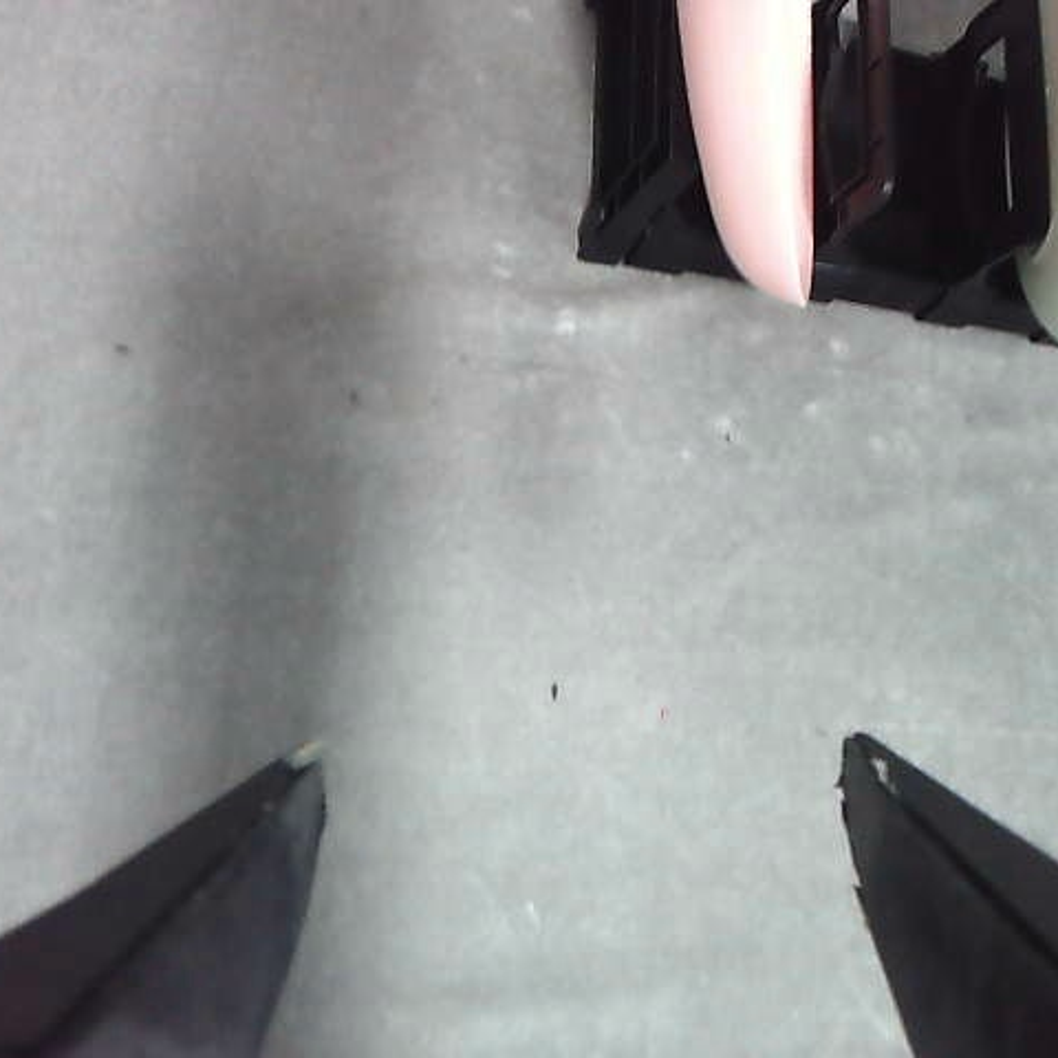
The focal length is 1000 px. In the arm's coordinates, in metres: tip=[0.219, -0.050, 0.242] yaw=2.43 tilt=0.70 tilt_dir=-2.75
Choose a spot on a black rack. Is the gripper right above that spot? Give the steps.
Black rack: pixel (929, 142)
Where the gripper would land: (348, 784)
Error right in the image ~ 0.228 m
Error up in the image ~ 0.268 m
Image right, in the arm's axes = (cos(yaw), sin(yaw)) = (cos(2.43), sin(2.43)) = (-0.757, 0.653)
Image up, in the arm's axes = (-sin(yaw), cos(yaw)) = (-0.653, -0.757)
Move = error right * image right + error up * image up = 0.228 * (-0.757, 0.653) + 0.268 * (-0.653, -0.757) = (-0.348, -0.054) m
Goal = tip + move = (0.219, -0.050) + (-0.348, -0.054) = (-0.129, -0.104) m
Length of the move = sqrt((-0.348)**2 + (-0.054)**2) = 0.352 m
Lined up (within 0.02 m)? 0.352 >= 0.02, so no
